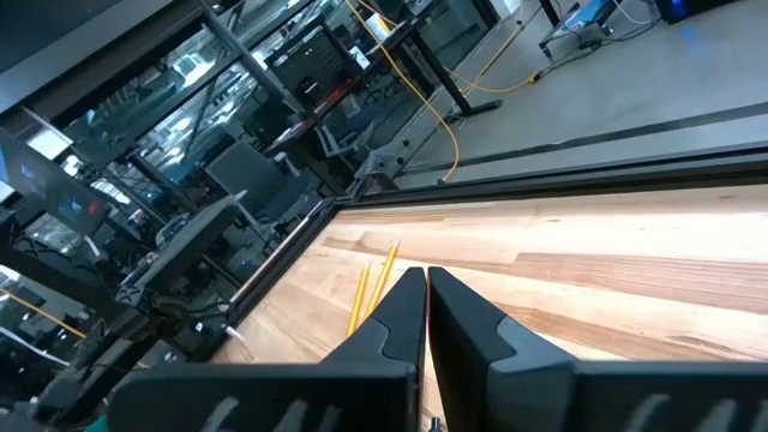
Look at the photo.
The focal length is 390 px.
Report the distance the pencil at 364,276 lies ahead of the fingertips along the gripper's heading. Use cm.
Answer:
roughly 36 cm
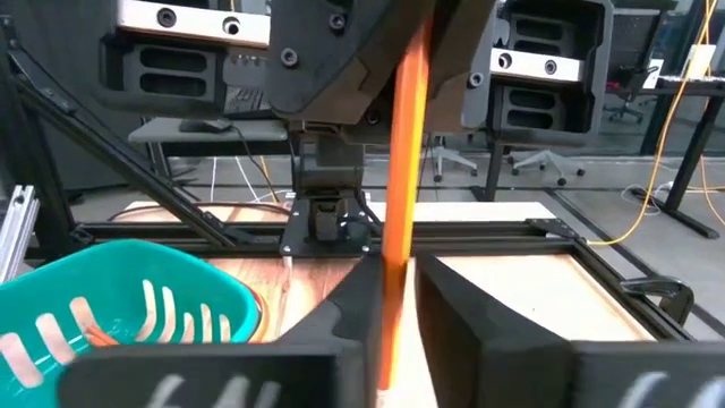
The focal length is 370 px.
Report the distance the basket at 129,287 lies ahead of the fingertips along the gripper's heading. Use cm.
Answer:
roughly 21 cm
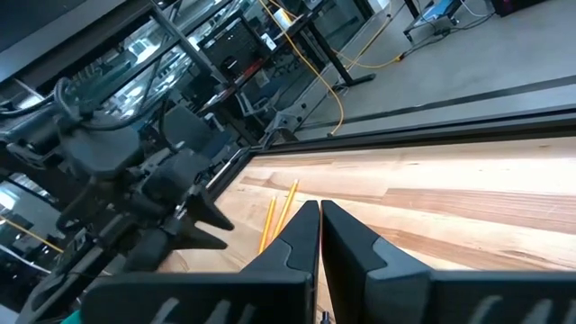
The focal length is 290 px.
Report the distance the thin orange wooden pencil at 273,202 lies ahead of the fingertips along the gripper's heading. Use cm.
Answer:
roughly 37 cm
